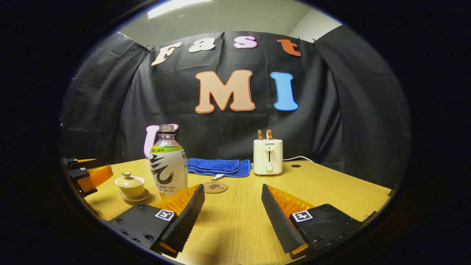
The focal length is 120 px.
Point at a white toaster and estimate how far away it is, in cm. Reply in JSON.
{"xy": [267, 146], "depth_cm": 45.7}
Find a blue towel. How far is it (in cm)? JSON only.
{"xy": [203, 165], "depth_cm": 56.0}
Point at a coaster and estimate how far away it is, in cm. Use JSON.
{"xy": [215, 187], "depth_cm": 37.5}
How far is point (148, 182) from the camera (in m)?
0.315
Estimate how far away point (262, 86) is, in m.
0.597
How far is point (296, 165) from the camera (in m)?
0.542
